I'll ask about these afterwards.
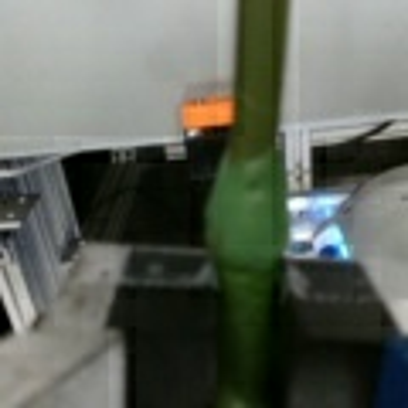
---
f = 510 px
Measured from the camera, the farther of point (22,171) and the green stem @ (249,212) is point (22,171).
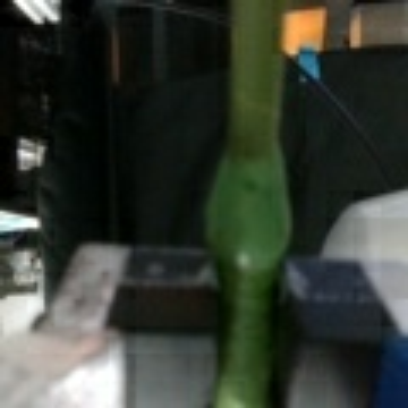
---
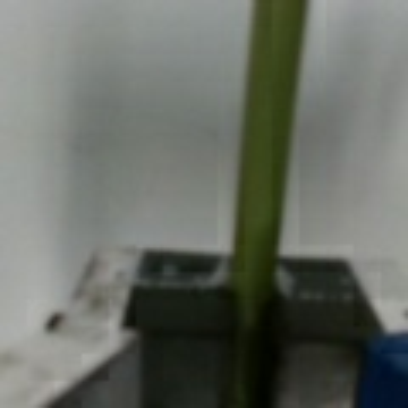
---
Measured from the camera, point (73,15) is 0.165 meters away.
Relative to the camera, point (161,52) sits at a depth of 0.169 meters.
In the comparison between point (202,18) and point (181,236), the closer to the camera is point (202,18).
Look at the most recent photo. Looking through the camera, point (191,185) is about 0.189 meters away.
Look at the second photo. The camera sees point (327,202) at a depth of 1.046 meters.
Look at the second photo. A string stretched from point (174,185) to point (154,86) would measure 0.219 meters.
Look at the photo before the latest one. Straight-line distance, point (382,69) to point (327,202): 0.281 meters.
